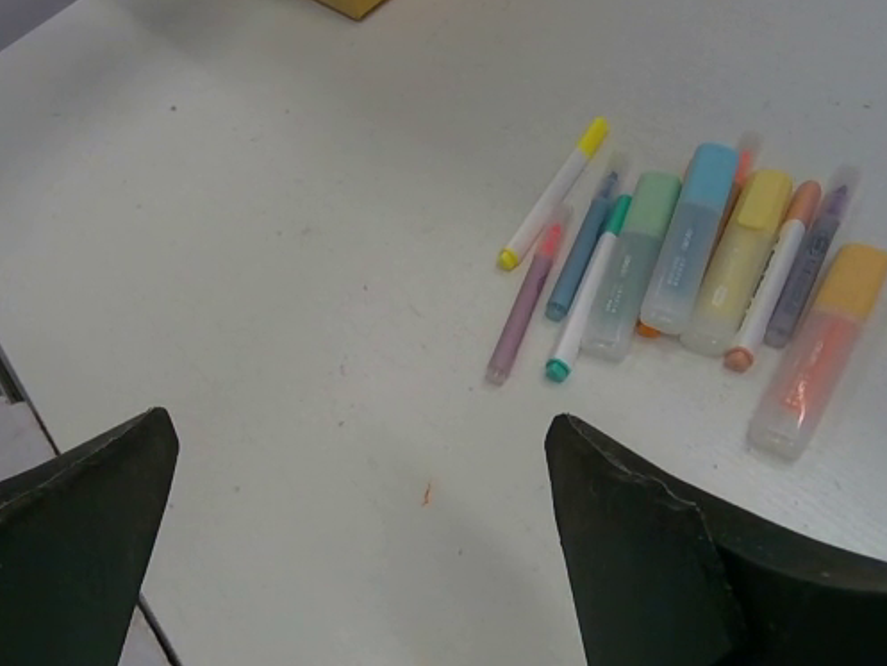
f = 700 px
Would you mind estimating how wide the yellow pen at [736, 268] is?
Approximately 24 millimeters
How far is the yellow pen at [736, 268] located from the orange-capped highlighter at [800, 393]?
Approximately 74 millimeters
